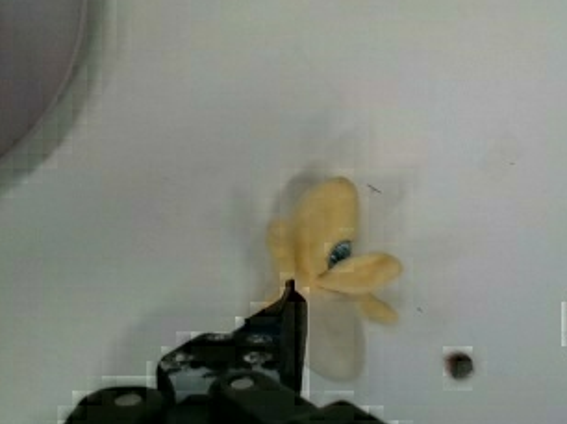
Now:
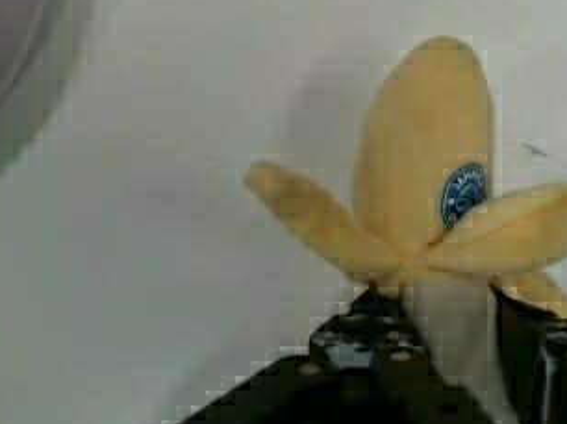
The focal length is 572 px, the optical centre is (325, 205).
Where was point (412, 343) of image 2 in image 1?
on the gripper
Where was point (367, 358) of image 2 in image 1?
on the gripper
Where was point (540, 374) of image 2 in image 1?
on the gripper
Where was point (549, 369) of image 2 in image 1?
on the gripper
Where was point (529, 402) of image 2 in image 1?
on the gripper
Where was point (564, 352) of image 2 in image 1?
on the gripper
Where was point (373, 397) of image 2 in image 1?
on the gripper
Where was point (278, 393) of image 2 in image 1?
on the gripper
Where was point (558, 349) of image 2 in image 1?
on the gripper
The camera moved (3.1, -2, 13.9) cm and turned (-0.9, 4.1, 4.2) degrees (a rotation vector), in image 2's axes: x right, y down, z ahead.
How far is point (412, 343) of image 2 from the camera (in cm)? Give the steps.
Match in image 1: it moves with the camera, so can't triangulate
Depth ~ 12.3 cm
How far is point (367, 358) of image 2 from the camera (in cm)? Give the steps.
Match in image 1: it moves with the camera, so can't triangulate
Depth ~ 11.6 cm
